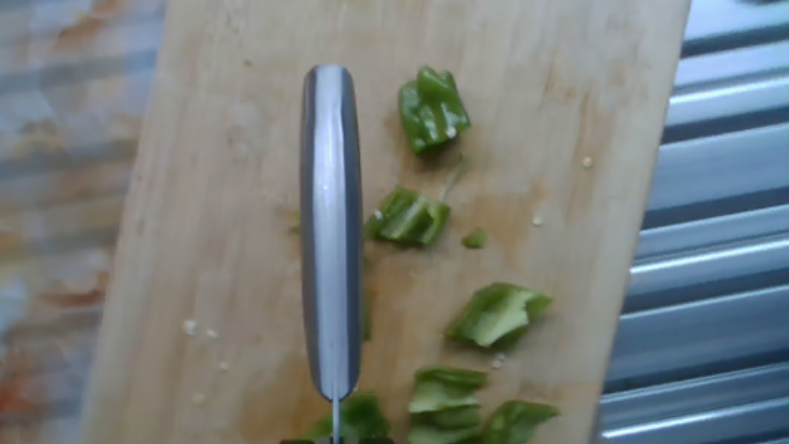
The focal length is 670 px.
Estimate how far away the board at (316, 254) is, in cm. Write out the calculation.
True size ≈ 23.5 cm
Edges: (124, 214), (616, 318)
Apparent size = √((616 − 124)² + (318 − 214)²) = 503 px
Distance = focal length × true size ÷ apparent size = 670 × 23.5 ÷ 503 = 31.3 cm
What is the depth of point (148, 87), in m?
0.33
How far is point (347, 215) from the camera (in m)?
0.16
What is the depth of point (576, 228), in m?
0.32
